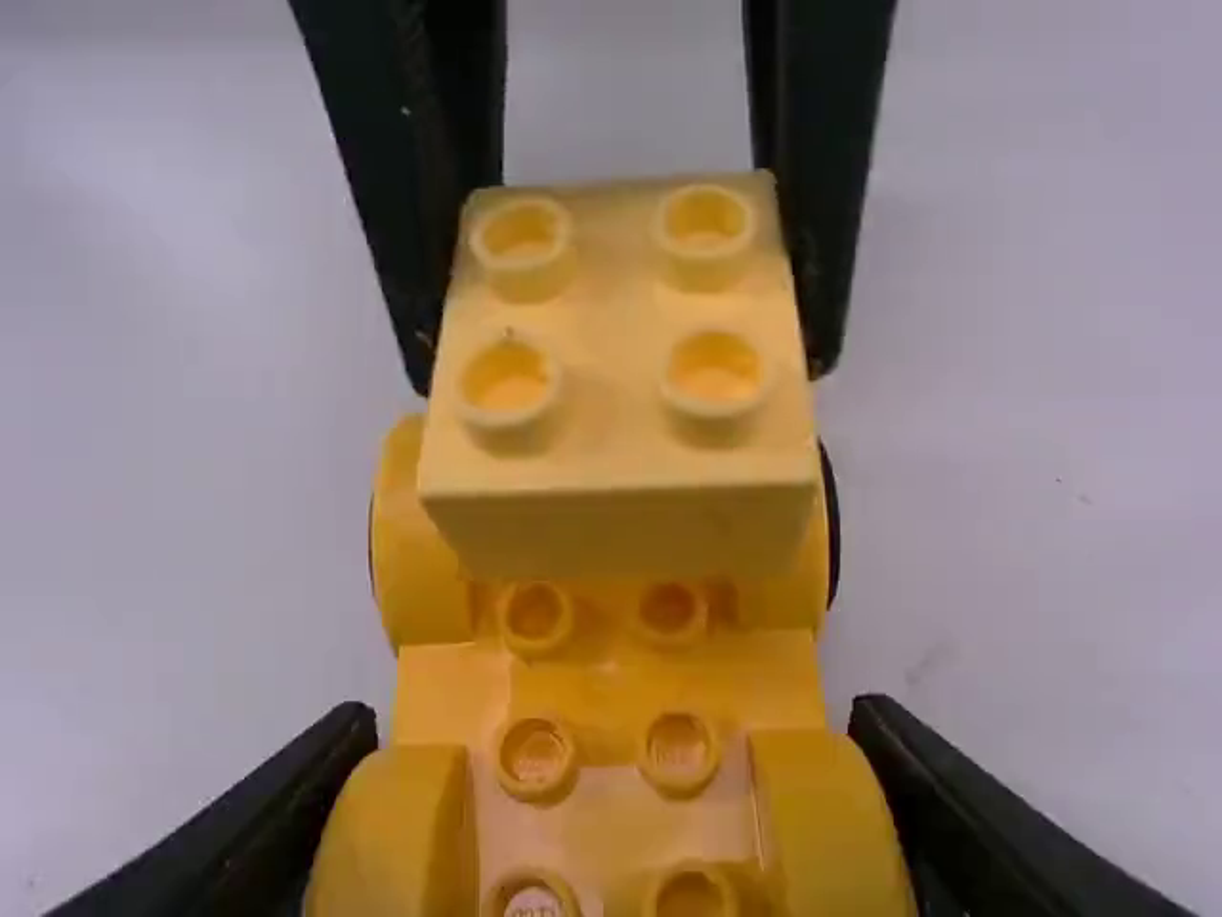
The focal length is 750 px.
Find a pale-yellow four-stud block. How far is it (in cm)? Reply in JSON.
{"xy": [615, 526], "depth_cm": 6.5}
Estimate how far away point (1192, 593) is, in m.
0.112
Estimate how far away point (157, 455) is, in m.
0.137
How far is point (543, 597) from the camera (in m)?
0.087
